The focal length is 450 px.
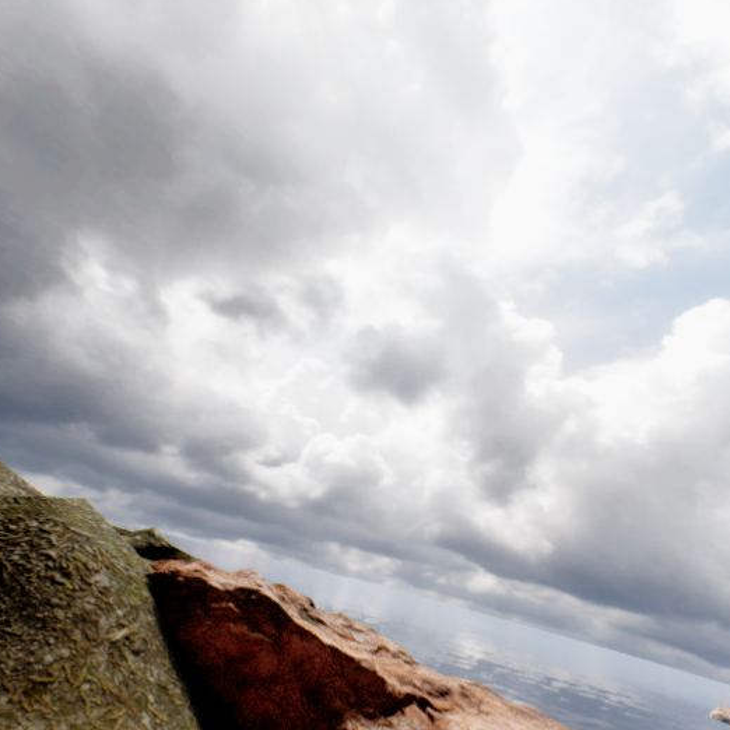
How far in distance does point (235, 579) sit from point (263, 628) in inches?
437

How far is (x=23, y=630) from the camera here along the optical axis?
25.9m

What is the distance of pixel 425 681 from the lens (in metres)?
43.6

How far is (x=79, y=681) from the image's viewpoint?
25060 millimetres

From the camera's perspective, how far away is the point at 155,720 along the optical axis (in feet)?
86.4

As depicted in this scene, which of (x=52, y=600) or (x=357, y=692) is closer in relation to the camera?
(x=52, y=600)

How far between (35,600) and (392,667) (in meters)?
33.6

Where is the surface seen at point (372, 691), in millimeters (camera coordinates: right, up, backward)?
(808, -29118, -37551)

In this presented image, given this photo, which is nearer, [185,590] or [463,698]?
[185,590]

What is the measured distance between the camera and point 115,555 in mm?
36114

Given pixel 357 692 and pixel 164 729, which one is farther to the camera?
pixel 357 692

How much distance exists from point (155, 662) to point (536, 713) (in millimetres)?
46955

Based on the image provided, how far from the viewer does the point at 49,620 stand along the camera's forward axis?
89.3ft

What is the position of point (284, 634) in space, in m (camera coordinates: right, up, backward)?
(-6.54, -22.67, -36.20)

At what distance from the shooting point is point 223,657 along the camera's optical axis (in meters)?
34.3

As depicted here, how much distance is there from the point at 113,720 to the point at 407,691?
26406 mm

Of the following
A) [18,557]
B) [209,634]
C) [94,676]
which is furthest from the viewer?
[209,634]

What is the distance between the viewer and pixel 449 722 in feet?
128

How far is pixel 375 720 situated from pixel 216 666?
1419cm

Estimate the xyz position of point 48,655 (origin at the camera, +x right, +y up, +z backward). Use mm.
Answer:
(-17744, -16584, -25349)

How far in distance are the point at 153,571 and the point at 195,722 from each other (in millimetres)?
14095

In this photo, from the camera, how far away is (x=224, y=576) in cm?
4571

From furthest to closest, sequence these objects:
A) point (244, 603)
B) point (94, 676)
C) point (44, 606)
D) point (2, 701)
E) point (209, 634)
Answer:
1. point (244, 603)
2. point (209, 634)
3. point (44, 606)
4. point (94, 676)
5. point (2, 701)
